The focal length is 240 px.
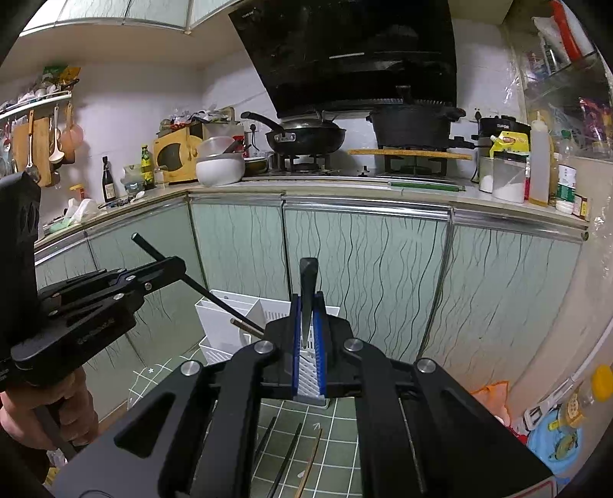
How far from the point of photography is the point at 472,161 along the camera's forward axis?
0.780 meters

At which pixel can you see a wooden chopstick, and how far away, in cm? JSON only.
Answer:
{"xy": [245, 326], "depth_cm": 26.8}

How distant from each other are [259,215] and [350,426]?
2.006ft

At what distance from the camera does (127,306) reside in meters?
0.098

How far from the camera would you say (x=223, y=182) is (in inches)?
30.47

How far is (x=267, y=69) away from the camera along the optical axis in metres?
0.880

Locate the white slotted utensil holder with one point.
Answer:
(224, 310)

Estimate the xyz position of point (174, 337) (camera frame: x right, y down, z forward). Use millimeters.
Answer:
(-561, 402, 855)

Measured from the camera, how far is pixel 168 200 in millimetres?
779

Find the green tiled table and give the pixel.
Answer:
(161, 377)

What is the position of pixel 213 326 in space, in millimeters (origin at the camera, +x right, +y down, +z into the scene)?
(-157, 142, 373)

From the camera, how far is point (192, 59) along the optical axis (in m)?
1.079

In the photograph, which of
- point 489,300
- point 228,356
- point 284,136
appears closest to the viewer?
point 228,356

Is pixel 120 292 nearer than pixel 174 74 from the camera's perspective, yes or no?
Yes

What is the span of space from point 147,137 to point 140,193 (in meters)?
0.575

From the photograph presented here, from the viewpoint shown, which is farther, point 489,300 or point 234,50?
point 234,50

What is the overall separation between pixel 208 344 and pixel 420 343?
0.581 m

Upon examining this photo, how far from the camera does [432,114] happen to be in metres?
0.572

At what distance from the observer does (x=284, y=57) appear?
31.50 inches

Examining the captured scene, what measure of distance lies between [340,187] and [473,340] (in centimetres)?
57.6
